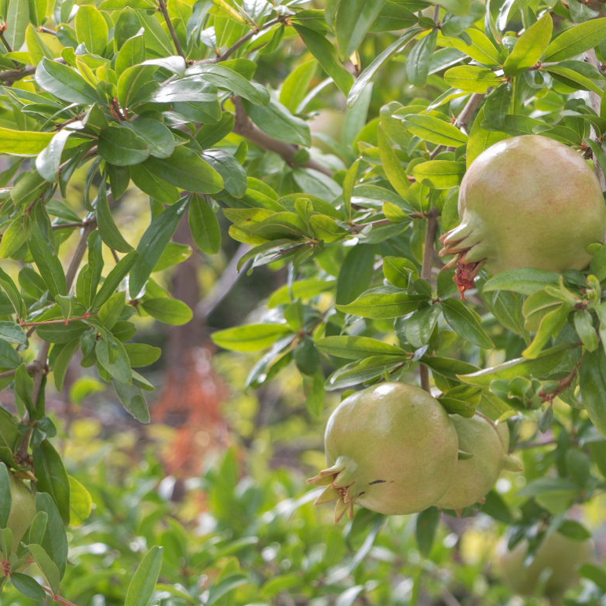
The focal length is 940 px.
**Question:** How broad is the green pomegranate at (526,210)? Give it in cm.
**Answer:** 6.8 centimeters

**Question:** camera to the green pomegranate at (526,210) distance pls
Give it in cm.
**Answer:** 45.0 centimeters

